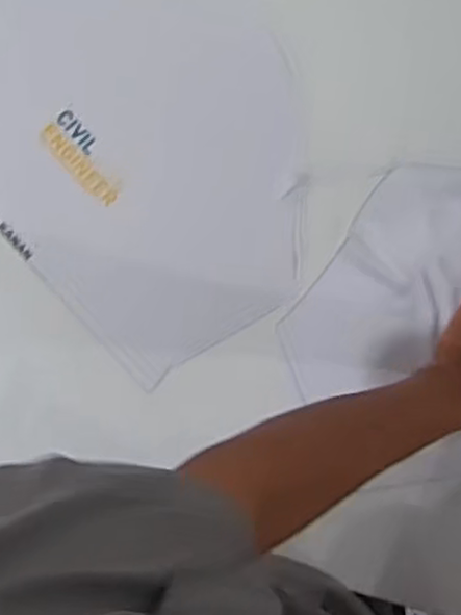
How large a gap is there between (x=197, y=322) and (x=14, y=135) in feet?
0.786

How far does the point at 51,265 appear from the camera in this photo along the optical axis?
0.693 m

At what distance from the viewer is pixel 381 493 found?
665mm

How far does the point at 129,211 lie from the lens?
685mm

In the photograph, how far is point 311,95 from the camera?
25.45 inches

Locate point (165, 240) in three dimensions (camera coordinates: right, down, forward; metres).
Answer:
(-0.058, -0.062, 0.684)

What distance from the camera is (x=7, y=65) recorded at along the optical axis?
68.5 cm

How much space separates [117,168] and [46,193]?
0.229 feet

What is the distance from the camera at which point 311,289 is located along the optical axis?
26.21 inches

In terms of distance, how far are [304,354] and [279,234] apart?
0.113 m

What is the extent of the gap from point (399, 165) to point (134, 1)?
27.9cm

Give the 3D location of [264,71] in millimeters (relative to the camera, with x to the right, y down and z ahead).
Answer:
(32, -215, 652)

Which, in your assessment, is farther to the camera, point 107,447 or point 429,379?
point 107,447

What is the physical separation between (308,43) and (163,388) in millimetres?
341

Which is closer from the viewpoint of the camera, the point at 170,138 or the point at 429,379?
the point at 429,379

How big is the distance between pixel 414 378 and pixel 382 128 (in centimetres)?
22.9

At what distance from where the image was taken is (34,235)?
2.282ft

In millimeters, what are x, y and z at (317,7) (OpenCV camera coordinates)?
(80, -272, 643)

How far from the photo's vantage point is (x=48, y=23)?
672mm

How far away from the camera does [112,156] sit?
0.681 m
